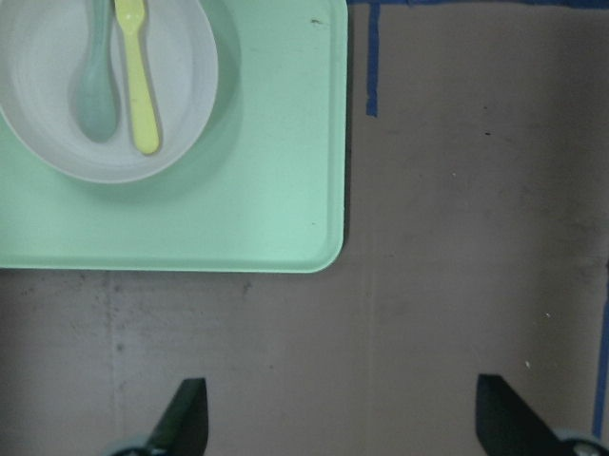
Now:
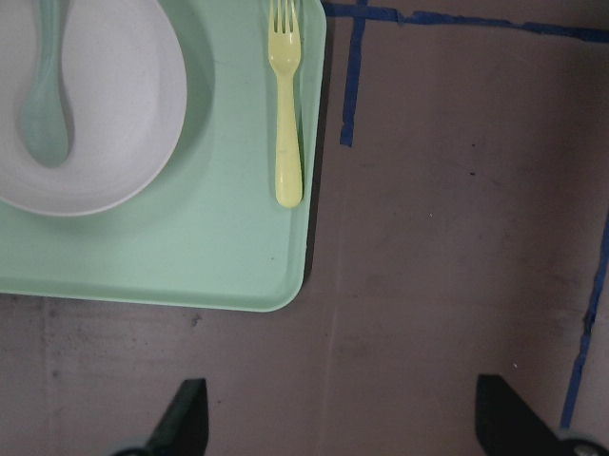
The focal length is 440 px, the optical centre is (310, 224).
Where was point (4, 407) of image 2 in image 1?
[72, 382]
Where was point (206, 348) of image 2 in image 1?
[256, 313]
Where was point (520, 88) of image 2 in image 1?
[523, 55]
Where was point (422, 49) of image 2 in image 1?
[433, 28]
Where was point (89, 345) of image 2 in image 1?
[150, 317]
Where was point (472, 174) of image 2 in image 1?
[487, 134]
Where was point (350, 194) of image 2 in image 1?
[379, 160]
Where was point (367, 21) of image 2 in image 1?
[382, 5]
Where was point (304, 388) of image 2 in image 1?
[350, 347]
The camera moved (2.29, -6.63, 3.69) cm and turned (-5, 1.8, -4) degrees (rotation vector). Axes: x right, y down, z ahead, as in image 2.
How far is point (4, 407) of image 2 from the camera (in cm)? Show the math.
In image 1: (72, 382)
Lens distortion: small
With the camera's turn undone = (72, 382) rotated by (5, -1.8, 4) degrees = (51, 325)
Shift in y = 325 − 407 = -82 px
Pixels from centre = 325 − 224 = 101 px
Depth = (focal length × move down − pixels from centre × move ahead) / shift = (440 × (-6.63) − 101 × 3.69) / (-82) = (-2917.2 − 372.69) / (-82) = -3289.89 / (-82) = 40.1 cm
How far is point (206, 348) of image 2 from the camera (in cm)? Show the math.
In image 1: (256, 313)
Lens distortion: small
With the camera's turn undone = (256, 313) rotated by (5, -1.8, 4) degrees = (238, 270)
Shift in y = 270 − 348 = -78 px
Pixels from centre = 270 − 224 = 46 px
Depth = (focal length × move down − pixels from centre × move ahead) / shift = (440 × (-6.63) − 46 × 3.69) / (-78) = (-2917.2 − 169.74) / (-78) = -3086.94 / (-78) = 39.6 cm
